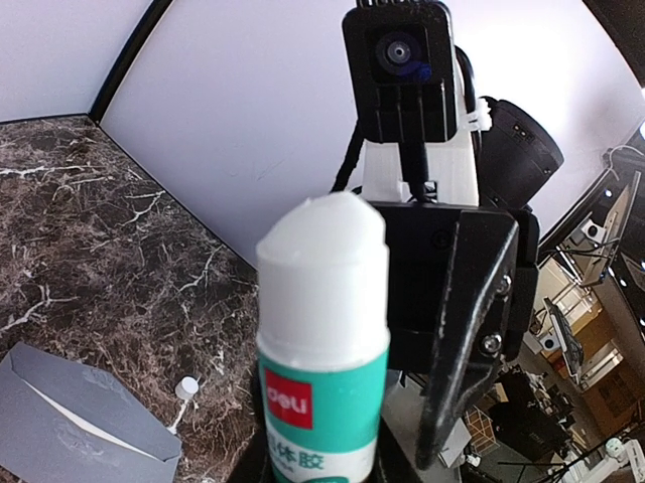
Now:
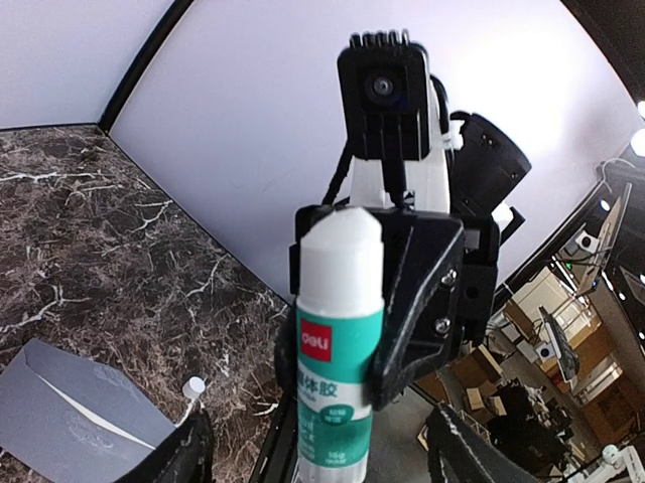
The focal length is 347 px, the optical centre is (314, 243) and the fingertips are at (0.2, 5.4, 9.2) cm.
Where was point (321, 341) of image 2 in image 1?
[297, 402]
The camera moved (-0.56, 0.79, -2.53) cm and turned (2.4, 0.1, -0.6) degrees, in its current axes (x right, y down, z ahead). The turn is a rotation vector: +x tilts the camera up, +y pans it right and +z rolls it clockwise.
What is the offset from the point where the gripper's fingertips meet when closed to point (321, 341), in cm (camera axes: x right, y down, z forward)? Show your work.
Match in image 1: (297, 402)
Lens distortion: small
Corrected for the turn = (297, 402) rotated by (-2.4, -0.1, 0.6) degrees = (294, 420)
Disparity in y = 420 - 341 = 79 px
Pixels from centre = 420 - 243 = 177 px
Depth = (focal length * move down - pixels from centre * move ahead) / disparity = (347 * 0.79 - 177 * (-2.53)) / 79 = (274.13 - (-447.81)) / 79 = 721.94 / 79 = 9.1 cm
Right of the camera = (x - centre x) * depth / focal length = (321 - 314) * 9.1 / 347 = 0.2 cm
Down from the camera = (y - centre y) * depth / focal length = (341 - 243) * 9.1 / 347 = 2.6 cm
Offset = (right, down, depth) - fingertips = (0.2, 2.6, 9.1) - (0.2, 5.4, 9.2) = (0.0, -2.8, -0.1) cm
Would the fingertips close on that exact spot? no
